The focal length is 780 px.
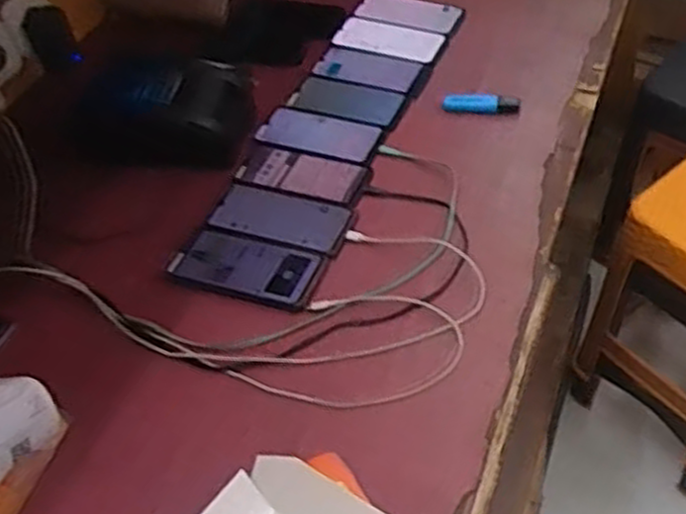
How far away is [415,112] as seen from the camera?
1099mm

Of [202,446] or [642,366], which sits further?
[642,366]

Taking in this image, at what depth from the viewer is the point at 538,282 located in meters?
0.847

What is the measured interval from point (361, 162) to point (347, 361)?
0.306 metres

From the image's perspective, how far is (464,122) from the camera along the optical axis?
1.075 meters

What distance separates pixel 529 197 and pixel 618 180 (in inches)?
35.72

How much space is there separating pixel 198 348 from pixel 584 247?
1.026m

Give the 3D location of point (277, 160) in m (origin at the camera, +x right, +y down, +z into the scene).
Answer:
(-0.081, -0.129, 1.065)

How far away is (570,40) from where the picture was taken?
116.1 centimetres

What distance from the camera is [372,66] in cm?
119.9

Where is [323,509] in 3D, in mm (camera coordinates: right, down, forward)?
(-13, 209, 664)

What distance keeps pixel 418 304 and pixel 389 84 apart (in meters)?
0.438

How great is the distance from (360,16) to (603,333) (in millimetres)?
726

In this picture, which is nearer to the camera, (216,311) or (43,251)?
(216,311)

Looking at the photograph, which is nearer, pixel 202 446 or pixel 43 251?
pixel 202 446

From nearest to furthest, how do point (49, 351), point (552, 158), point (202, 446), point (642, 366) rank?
point (202, 446) → point (49, 351) → point (552, 158) → point (642, 366)

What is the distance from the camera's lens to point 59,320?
943 millimetres

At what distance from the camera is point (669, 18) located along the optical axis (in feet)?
6.256

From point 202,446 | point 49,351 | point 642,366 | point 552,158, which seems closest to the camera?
point 202,446

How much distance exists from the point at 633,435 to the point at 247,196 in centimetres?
99.9

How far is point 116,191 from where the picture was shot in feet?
3.590

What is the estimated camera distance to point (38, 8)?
123.6 cm

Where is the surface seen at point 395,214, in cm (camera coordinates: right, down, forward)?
(6.7, -5.2, 95.4)
